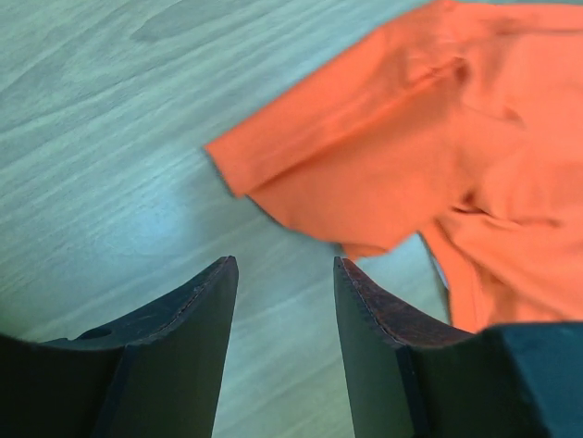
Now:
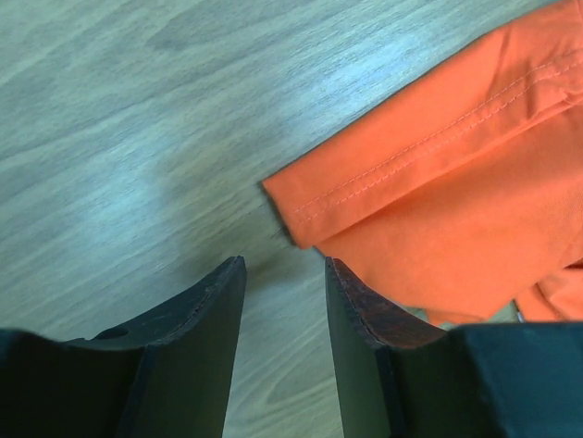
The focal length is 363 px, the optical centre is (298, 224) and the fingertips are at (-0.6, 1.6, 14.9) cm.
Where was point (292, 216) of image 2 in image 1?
[228, 172]
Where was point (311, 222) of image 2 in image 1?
[243, 176]
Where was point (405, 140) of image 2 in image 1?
[314, 110]
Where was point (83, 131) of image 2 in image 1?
[86, 101]
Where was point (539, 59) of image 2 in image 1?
[411, 45]
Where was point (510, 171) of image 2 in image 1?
[393, 129]
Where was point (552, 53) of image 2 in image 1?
[421, 40]
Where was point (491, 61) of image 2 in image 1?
[378, 49]
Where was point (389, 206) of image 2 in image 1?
[302, 160]
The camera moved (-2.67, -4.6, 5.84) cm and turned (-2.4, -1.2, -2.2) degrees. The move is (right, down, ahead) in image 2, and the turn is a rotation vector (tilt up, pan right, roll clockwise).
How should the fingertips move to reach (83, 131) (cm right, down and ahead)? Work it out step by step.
In image 1: (86, 101)
Lens distortion: small
Without the rotation = (86, 101) rotated by (2.4, 1.2, 2.2) degrees = (98, 77)
Shift in y = 77 - 131 = -54 px
Pixels from centre = 77 - 224 = -147 px
Depth = (focal length * move down - pixels from centre * move ahead) / shift = (363 * (-4.6) - (-147) * 5.84) / (-54) = (-1669.8 - (-858.48)) / (-54) = -811.32 / (-54) = 15.0 cm
Right of the camera = (x - centre x) * depth / focal length = (83 - 298) * 15.0 / 363 = -8.9 cm
Down from the camera = (y - centre y) * depth / focal length = (131 - 224) * 15.0 / 363 = -3.8 cm
Offset = (right, down, depth) - fingertips = (-8.9, -3.8, 15.0) - (-0.6, 1.6, 14.9) = (-8.3, -5.4, 0.1) cm
Between the fingers? no
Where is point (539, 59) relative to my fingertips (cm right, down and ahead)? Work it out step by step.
In image 1: (411, 45)
Lens distortion: small
Without the rotation = (411, 45) rotated by (2.4, 1.2, 2.2) degrees = (429, 29)
Shift in x = 429 - 539 = -110 px
Pixels from centre = 429 - 298 = 131 px
Depth = (focal length * move right - pixels from centre * move ahead) / shift = (363 * (-2.67) - 131 * 5.84) / (-110) = (-969.21 - 765.04) / (-110) = -1734.25 / (-110) = 15.8 cm
Right of the camera = (x - centre x) * depth / focal length = (539 - 298) * 15.8 / 363 = 10.5 cm
Down from the camera = (y - centre y) * depth / focal length = (59 - 224) * 15.8 / 363 = -7.2 cm
Offset = (right, down, depth) - fingertips = (10.5, -7.2, 15.8) - (-0.6, 1.6, 14.9) = (11.1, -8.8, 0.9) cm
Between the fingers? no
